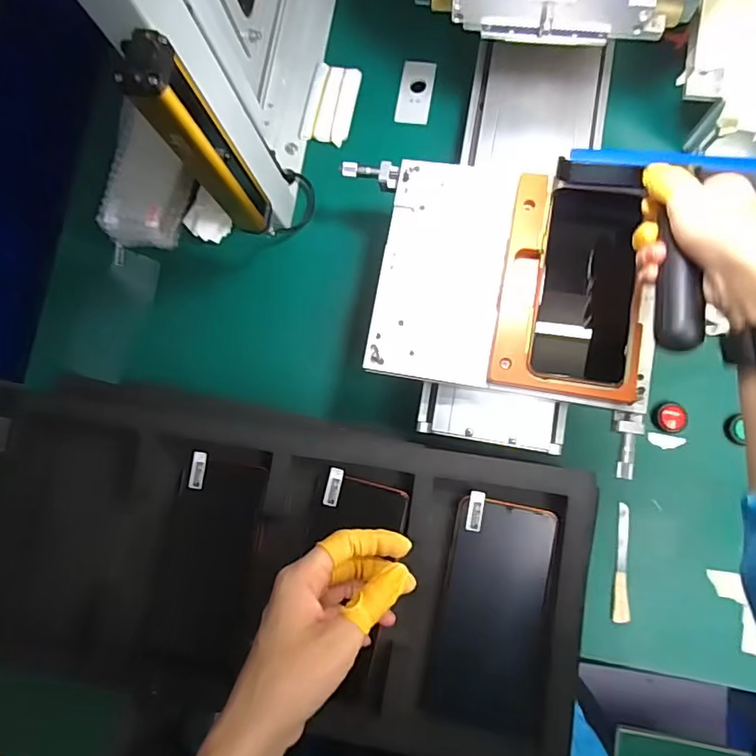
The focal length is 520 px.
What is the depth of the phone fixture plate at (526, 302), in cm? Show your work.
Edges: (374, 296), (653, 296)
Actual span across the view ≈ 24.3 cm
Span in pixels = 653 - 374 = 279 px
Depth = focal length * actual span / span in pixels = 520 * 24.3 / 279 = 45.3 cm
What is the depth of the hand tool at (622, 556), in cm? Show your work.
Edges: (621, 502), (621, 624)
Actual span across the view ≈ 12.3 cm
Span in pixels = 624 - 502 = 122 px
Depth = focal length * actual span / span in pixels = 520 * 12.3 / 122 = 52.4 cm
